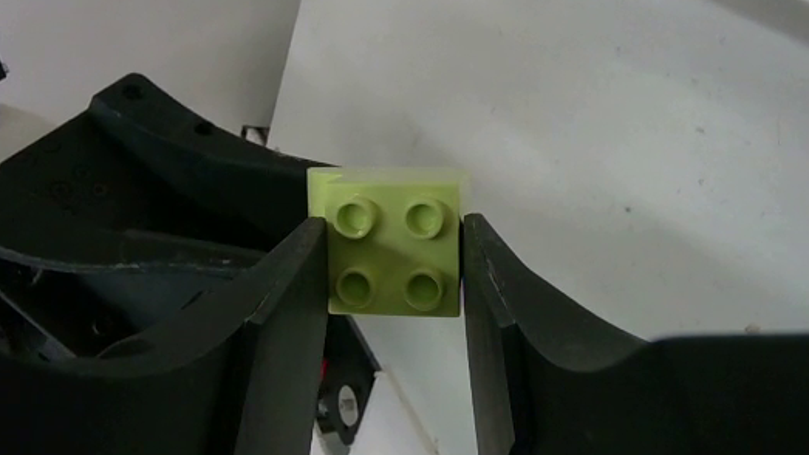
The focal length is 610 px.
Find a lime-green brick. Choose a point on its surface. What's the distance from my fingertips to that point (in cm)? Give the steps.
Where the fingertips would meet: pixel (397, 227), depth ≈ 14.9 cm
Lime-green brick: pixel (393, 217), depth ≈ 13.7 cm
Forward = object depth - fingertip depth = 13.7 - 14.9 = -1.2 cm
Right of the fingertips ≈ 0.0 cm
Down from the fingertips ≈ -0.4 cm
Total distance = sqrt(forward^2 + right^2 + down^2) = sqrt((-1.2)^2 + 0.0^2 + (-0.4)^2) = 1.3 cm
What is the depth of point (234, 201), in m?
0.196
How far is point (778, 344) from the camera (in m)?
0.033
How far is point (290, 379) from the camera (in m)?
0.097
